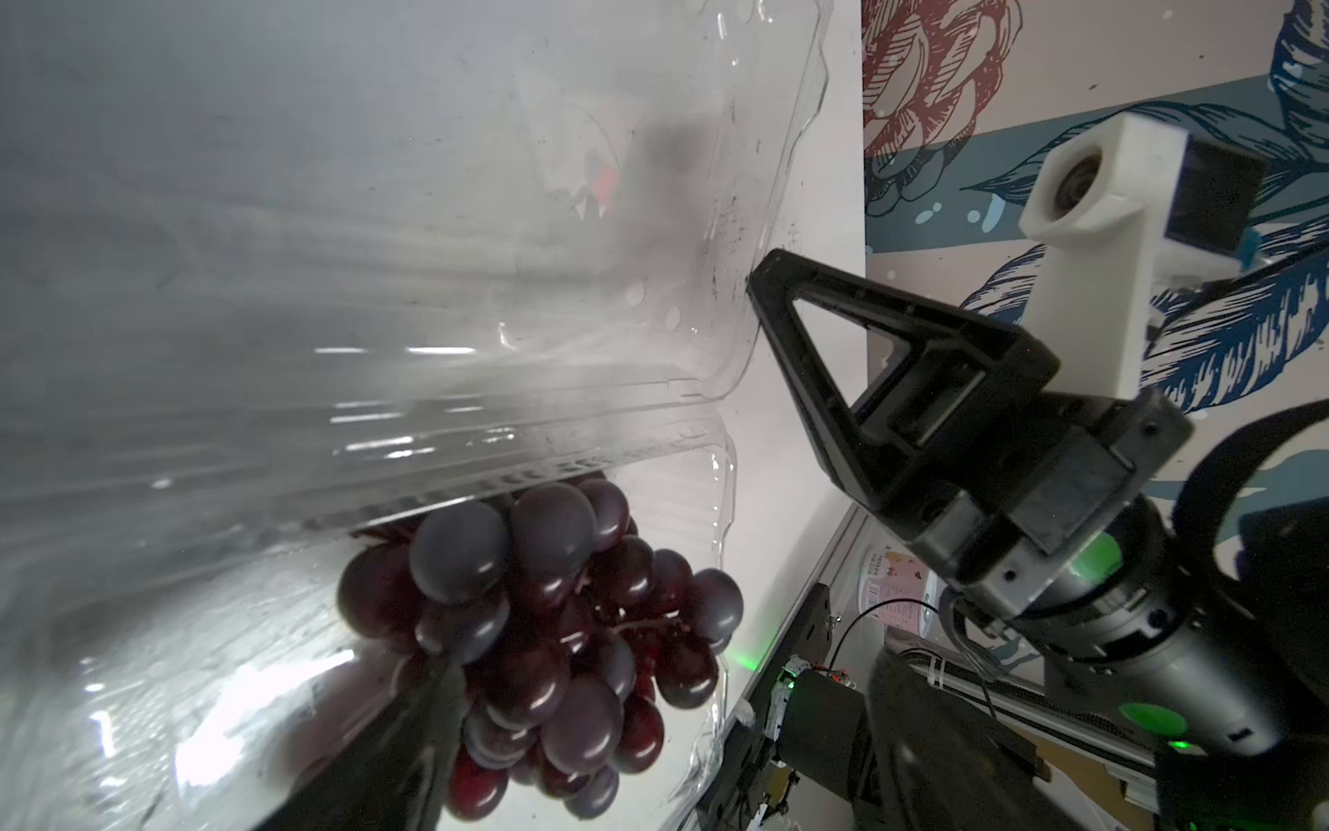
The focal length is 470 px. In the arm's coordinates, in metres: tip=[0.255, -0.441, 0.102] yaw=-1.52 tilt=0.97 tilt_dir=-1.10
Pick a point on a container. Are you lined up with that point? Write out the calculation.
Container: pixel (385, 240)
Going straight down, the gripper lands at: (445, 555)
Gap right in the image ~ -0.012 m
Gap up in the image ~ 0.088 m
Image right, in the arm's axes = (cos(yaw), sin(yaw)) = (cos(-1.52), sin(-1.52)) = (0.051, -0.999)
Image up, in the arm's axes = (-sin(yaw), cos(yaw)) = (0.999, 0.051)
Move = gap right * image right + gap up * image up = -0.012 * (0.051, -0.999) + 0.088 * (0.999, 0.051) = (0.087, 0.016) m
Target = tip + move = (0.255, -0.441) + (0.087, 0.016) = (0.342, -0.425) m
Distance to move = sqrt(0.087**2 + 0.016**2) = 0.088 m
Lined up (within 0.02 m)? 0.088 >= 0.02, so no
